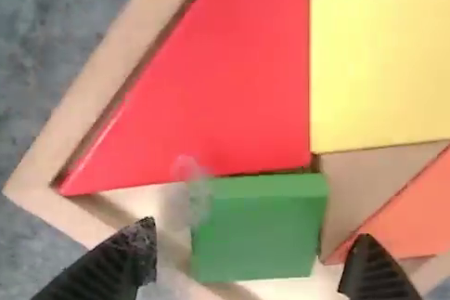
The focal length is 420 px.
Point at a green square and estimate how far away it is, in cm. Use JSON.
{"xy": [260, 230], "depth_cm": 11.7}
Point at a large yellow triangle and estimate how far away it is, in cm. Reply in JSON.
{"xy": [395, 45], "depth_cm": 10.1}
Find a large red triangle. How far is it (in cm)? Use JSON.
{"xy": [218, 98], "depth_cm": 10.8}
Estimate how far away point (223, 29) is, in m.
0.10
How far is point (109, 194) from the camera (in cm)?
12.7
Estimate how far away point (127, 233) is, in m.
0.11
